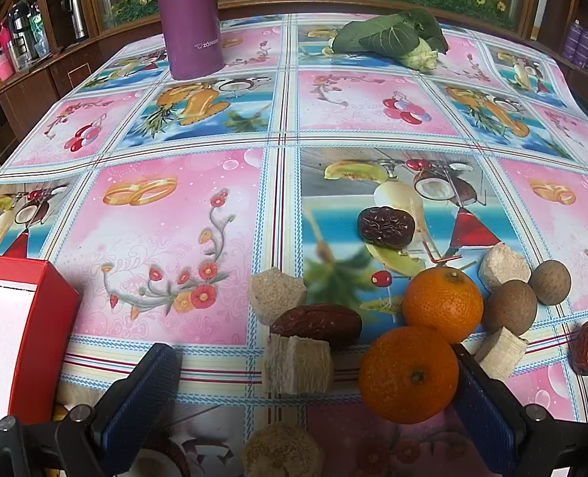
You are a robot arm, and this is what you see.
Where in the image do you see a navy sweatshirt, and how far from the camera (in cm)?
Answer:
I can't see the navy sweatshirt here.
Point to a leafy vegetable, then give the depth in cm.
Answer:
<393, 40>, 29.1cm
camera to the round tan biscuit at <281, 458> distance pls
Reply in plain English.
Answer:
Somewhere near 7.6cm.
Where in the image do you see a pale cut chunk, and how far from the camera (in cm)?
Answer:
<298, 365>, 9.2cm
Pick the farther one: the spot at <334, 356> or the spot at <199, 14>. Reply in plain English.
Answer:
The spot at <199, 14> lies farther out.
